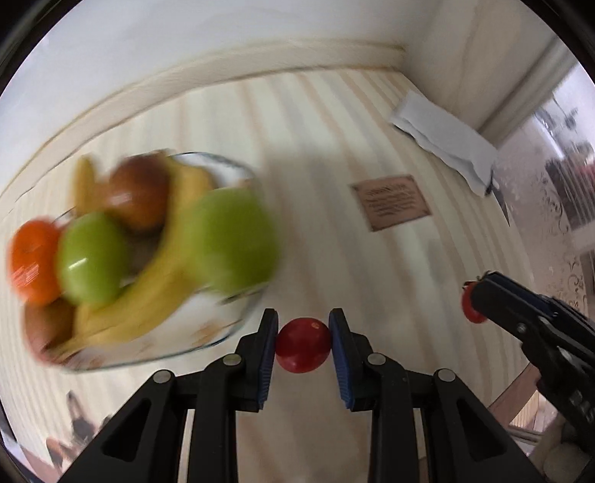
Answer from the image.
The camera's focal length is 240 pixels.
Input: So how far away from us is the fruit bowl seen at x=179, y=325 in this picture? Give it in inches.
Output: 5.8 in
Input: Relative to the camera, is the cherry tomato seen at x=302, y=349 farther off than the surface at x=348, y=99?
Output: no
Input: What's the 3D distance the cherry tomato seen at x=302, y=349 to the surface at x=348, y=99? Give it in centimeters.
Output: 28.0 cm
